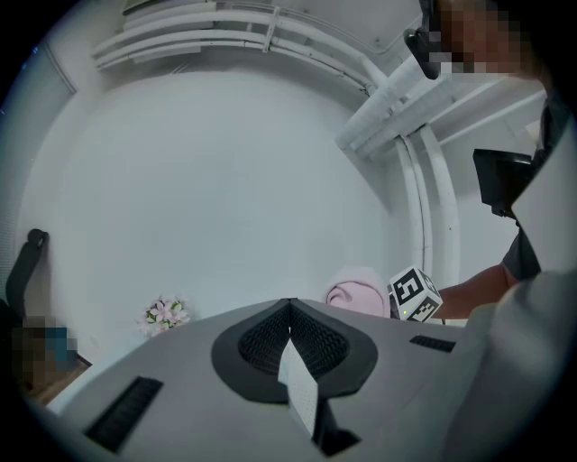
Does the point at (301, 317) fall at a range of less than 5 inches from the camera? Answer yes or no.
Yes.
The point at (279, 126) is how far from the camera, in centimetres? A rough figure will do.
75 centimetres.
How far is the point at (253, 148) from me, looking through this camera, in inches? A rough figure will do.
27 inches.
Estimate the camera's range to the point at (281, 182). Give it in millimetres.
706 millimetres.
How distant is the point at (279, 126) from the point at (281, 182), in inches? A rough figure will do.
16 inches.
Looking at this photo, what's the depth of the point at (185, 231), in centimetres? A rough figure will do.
54 centimetres.
